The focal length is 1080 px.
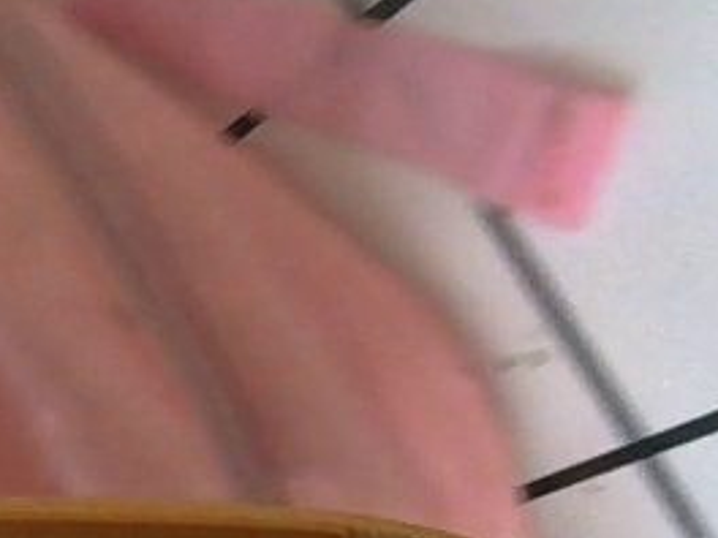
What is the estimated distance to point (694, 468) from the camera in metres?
0.220

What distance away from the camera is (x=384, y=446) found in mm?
211

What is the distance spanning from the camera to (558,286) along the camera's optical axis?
0.725ft

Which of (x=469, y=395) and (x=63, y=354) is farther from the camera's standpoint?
(x=469, y=395)

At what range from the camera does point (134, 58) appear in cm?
24.7

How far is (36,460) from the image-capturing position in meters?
0.180

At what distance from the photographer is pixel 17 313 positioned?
18.4 cm

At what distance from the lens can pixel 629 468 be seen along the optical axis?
0.226 meters

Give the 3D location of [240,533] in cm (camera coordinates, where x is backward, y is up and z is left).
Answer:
(-7.3, -1.8, 0.8)

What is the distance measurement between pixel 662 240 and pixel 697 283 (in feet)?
0.033

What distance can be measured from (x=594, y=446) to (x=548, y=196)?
53 millimetres

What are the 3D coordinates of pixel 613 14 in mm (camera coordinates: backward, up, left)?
(-202, 44, -43)

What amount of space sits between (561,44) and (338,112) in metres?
0.047

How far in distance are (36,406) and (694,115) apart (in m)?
0.125

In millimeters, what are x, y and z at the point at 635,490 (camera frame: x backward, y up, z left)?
(-227, -45, -55)

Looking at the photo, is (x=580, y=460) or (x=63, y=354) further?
(x=580, y=460)

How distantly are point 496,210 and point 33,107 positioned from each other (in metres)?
0.092

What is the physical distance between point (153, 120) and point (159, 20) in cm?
4.3

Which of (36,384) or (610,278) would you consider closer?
(36,384)

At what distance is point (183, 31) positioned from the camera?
0.787 feet

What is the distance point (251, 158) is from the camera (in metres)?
0.222
